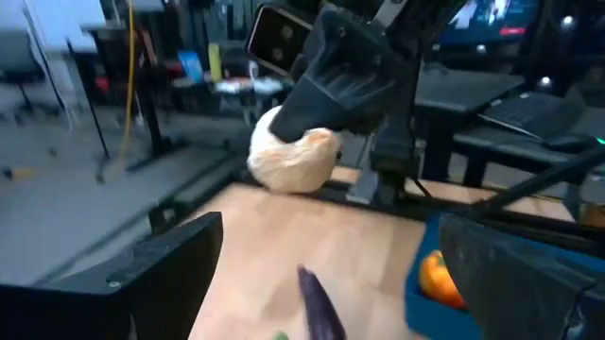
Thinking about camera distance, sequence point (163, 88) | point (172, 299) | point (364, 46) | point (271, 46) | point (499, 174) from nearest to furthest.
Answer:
point (172, 299) → point (364, 46) → point (271, 46) → point (499, 174) → point (163, 88)

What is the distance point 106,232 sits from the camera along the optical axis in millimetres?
2115

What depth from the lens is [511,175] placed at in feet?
2.77

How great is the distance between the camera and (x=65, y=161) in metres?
3.21

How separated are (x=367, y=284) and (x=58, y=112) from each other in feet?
17.13

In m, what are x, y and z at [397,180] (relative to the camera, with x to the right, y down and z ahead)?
(0.179, 0.014, 0.595)

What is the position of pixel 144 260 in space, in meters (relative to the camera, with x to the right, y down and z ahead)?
(-0.037, 0.020, 0.070)

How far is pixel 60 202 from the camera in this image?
2491mm

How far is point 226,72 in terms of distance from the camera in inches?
102.58

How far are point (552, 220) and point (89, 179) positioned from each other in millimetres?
3365

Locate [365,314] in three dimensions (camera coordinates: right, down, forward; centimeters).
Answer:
(8.2, 19.3, 41.8)

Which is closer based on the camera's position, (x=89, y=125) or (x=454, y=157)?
(x=454, y=157)

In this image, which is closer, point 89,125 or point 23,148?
point 23,148

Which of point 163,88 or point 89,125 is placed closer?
point 163,88

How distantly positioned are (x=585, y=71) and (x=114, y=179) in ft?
11.24

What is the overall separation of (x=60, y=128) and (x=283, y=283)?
4875mm

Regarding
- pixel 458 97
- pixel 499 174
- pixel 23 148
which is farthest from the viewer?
pixel 23 148

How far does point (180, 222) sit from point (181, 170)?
2522mm

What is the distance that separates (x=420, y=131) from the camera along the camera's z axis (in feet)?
3.10

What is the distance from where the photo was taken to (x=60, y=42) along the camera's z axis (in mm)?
3716

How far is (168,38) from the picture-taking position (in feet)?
9.81

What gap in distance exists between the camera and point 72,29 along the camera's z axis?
3658mm

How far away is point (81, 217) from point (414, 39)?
2.78 metres
